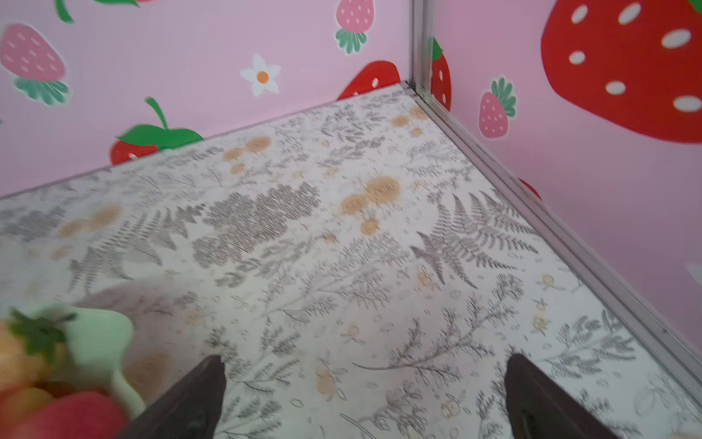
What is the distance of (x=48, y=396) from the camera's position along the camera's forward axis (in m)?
0.20

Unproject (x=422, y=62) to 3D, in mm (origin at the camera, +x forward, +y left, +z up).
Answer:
(484, -124, 255)

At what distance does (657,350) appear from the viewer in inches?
8.28

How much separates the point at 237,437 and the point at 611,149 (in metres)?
0.38

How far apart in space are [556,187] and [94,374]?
0.46 m

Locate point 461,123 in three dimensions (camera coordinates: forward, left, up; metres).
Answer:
(0.456, -0.181, 0.147)

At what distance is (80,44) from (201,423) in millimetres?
518

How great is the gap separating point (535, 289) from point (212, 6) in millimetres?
511

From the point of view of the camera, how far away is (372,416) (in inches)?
8.37

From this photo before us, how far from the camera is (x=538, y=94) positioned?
0.30 metres

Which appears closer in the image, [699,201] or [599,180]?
[699,201]

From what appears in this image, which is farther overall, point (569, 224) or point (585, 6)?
point (569, 224)

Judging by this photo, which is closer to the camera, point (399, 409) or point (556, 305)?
point (399, 409)

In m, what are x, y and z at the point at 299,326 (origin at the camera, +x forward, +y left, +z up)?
(0.263, 0.045, -0.089)

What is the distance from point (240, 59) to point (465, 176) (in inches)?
14.82

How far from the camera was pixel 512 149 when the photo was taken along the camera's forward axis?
1.202 feet

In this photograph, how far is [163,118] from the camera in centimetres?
47.7

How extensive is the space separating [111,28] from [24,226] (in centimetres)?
27.7

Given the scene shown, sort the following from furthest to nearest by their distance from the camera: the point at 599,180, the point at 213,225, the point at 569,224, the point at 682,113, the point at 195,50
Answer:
the point at 195,50
the point at 213,225
the point at 569,224
the point at 599,180
the point at 682,113

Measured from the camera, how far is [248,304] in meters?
0.28

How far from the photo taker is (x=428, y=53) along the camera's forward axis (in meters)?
0.47

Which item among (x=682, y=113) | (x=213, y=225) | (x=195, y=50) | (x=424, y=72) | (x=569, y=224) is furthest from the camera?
(x=424, y=72)

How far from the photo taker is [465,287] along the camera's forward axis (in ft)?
0.86
